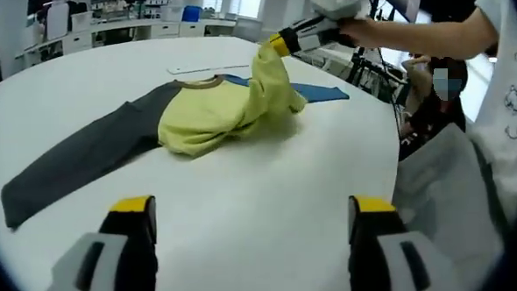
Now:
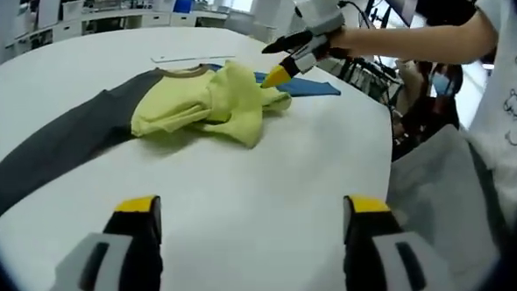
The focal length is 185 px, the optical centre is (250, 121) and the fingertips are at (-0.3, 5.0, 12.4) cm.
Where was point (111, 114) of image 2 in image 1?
[136, 124]
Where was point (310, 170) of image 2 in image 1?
[321, 172]
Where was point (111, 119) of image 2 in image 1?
[137, 129]
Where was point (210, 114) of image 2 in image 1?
[230, 123]
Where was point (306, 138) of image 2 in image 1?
[317, 143]
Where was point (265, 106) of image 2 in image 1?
[280, 112]
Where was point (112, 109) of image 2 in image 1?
[137, 119]
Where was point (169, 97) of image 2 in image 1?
[190, 108]
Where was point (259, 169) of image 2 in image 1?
[274, 174]
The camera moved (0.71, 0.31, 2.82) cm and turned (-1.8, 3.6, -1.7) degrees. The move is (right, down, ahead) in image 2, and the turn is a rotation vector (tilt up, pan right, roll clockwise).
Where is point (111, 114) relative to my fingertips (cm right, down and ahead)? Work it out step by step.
Same point in image 1: (136, 124)
Lens distortion: too large to triangulate
Depth: about 21.9 cm
Right of the camera: about -20.6 cm
Down from the camera: about -1.1 cm
From the fingertips = (right, down, depth) - fingertips = (-20.6, -1.1, 21.9) - (-0.3, 5.0, 12.4) = (-20.3, -6.1, 9.5) cm
Is that point where the fingertips would close? no
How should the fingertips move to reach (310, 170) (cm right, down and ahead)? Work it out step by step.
Same point in image 1: (321, 172)
Lens distortion: small
Corrected for the turn = (321, 172) rotated by (1.8, -3.6, 1.7) degrees = (306, 167)
Disparity in x = 306 - 310 = -4 px, too small to triangulate
Depth: about 24.7 cm
Right of the camera: about 8.6 cm
Down from the camera: about 6.9 cm
From the fingertips = (right, down, depth) - fingertips = (8.6, 6.9, 24.7) - (-0.3, 5.0, 12.4) = (8.9, 1.9, 12.3) cm
Is that point where the fingertips would close? no
